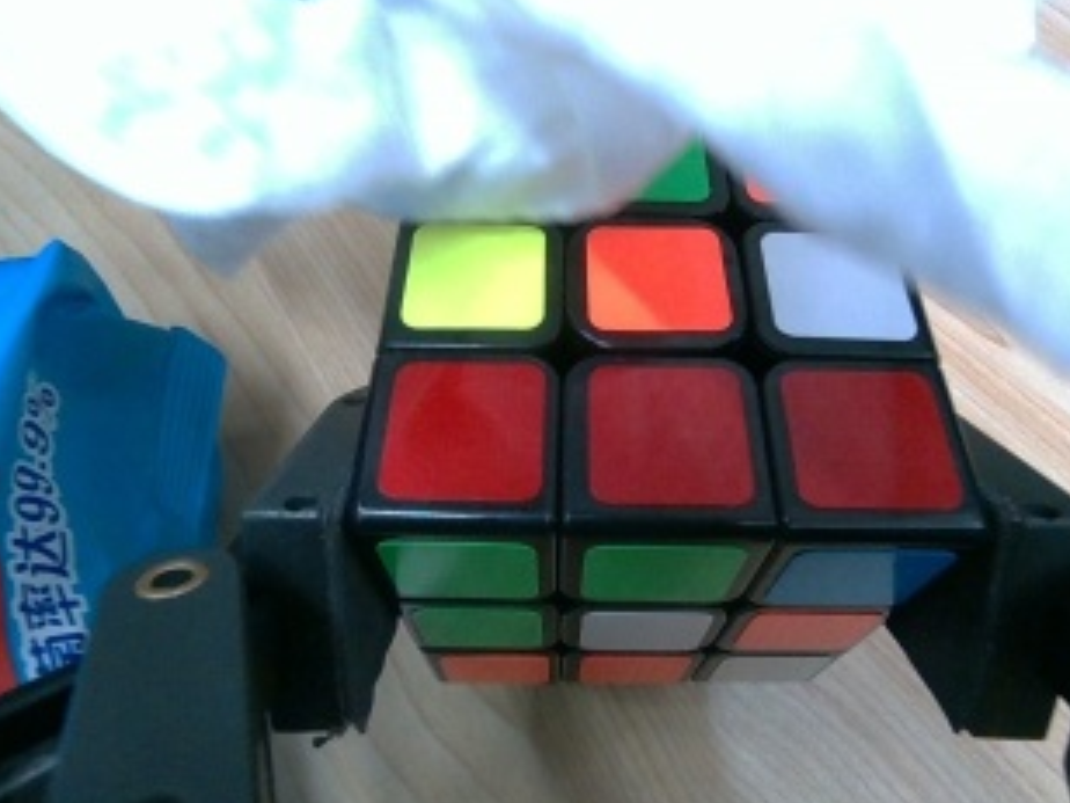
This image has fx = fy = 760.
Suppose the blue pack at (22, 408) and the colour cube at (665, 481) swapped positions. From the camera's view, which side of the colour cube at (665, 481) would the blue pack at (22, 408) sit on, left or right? right
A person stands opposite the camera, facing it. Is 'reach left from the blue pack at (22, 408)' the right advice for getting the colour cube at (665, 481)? yes
